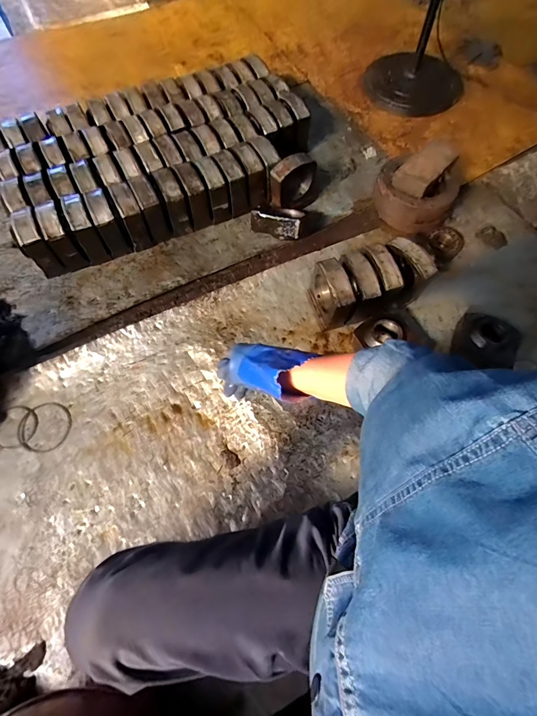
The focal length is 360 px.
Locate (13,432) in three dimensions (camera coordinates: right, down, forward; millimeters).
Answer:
(-691, 203, 969)

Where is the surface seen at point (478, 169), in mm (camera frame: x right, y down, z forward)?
(804, -721, 1369)

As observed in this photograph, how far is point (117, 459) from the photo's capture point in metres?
0.954

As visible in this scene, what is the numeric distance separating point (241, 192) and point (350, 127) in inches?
24.41

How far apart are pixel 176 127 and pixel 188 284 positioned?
602 millimetres

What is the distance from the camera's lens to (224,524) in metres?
0.867

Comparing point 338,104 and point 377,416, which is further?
point 338,104

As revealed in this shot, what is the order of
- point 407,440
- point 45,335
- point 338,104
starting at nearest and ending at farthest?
point 407,440 < point 45,335 < point 338,104

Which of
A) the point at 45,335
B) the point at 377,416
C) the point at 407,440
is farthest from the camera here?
the point at 45,335

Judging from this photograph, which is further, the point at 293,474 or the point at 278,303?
the point at 278,303

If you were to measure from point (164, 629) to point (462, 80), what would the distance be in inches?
79.06

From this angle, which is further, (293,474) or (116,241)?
(116,241)

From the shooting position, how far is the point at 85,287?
1172 mm

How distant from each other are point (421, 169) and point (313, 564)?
3.690 feet

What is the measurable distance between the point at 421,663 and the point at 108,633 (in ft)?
1.118

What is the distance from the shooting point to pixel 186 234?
127.9 cm

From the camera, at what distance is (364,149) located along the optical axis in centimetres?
143.5

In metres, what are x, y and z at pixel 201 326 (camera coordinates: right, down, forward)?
(-0.200, -0.096, 1.076)

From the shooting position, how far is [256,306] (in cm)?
111.4

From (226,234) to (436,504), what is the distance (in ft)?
3.974

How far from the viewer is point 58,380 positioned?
3.297ft

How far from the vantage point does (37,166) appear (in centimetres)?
119.4

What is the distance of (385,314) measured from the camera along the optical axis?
1095 mm
